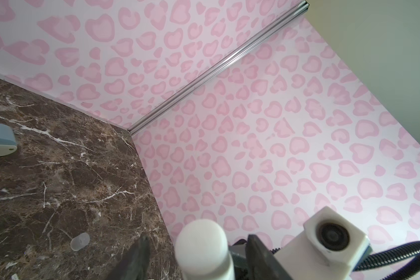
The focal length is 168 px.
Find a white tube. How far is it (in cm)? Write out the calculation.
Location: (201, 245)
Edges: (180, 268), (230, 253)
Size in the image = √((230 − 180)² + (268 − 253)²) = 52 px
Actual size ≈ 2.3 cm
Depth = focal length × actual size ÷ size in the image = 168 × 2.3 ÷ 52 = 7.4 cm
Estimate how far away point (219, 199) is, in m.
0.72
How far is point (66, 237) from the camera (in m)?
0.35
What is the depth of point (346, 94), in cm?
65.2
